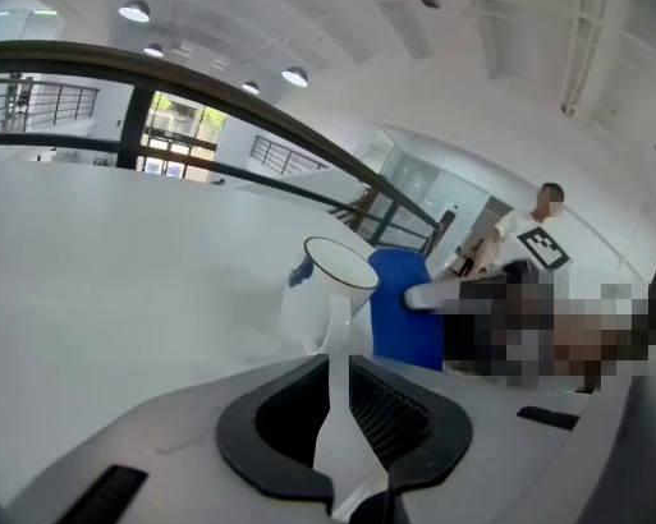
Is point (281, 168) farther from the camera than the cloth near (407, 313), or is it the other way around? Point (281, 168).
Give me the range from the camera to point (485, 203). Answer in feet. 11.8 ft.
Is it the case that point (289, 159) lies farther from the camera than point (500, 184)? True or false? True.
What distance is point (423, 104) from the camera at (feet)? 8.4 ft.
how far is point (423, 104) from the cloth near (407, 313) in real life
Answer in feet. 13.1 ft.
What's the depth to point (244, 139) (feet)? 17.7 ft.
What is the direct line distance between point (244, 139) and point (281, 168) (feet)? 6.0 ft.
